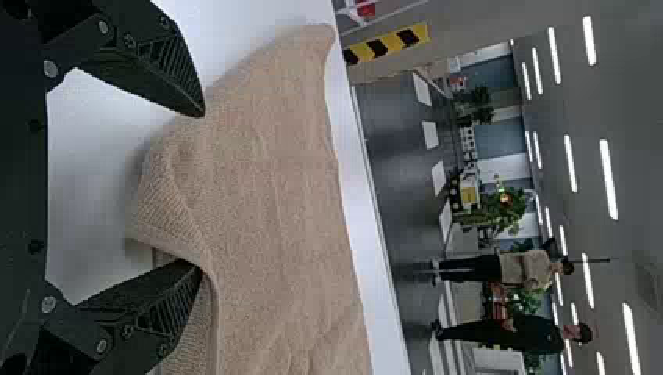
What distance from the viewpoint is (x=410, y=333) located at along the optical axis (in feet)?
11.760

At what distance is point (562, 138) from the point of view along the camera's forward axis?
7.832 meters

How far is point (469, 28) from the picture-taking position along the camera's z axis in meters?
1.968

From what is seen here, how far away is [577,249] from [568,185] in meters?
1.531

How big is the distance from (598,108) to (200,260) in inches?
263.69

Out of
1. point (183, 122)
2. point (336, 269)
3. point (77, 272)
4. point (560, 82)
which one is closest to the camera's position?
point (77, 272)

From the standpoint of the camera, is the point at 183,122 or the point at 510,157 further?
the point at 510,157

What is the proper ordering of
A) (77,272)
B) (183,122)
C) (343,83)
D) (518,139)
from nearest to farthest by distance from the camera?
(77,272) < (183,122) < (343,83) < (518,139)

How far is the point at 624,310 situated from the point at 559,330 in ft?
7.726

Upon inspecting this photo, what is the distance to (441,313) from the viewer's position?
5239 millimetres

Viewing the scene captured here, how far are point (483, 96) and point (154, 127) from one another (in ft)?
50.604

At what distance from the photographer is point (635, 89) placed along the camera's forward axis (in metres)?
3.933

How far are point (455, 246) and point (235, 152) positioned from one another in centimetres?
799.3

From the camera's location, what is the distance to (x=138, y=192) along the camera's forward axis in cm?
20.8

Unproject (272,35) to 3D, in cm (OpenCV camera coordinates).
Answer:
(-6.8, -17.5, 39.1)

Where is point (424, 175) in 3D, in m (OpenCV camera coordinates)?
(1.595, -0.176, 5.825)

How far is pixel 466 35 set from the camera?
207.3 centimetres

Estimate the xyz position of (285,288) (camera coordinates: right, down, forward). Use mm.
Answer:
(-42, 93, 307)

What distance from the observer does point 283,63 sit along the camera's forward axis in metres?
0.356

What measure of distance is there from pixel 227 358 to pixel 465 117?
15396 millimetres

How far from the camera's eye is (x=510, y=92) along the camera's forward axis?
1346.8 cm

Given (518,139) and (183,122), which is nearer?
(183,122)
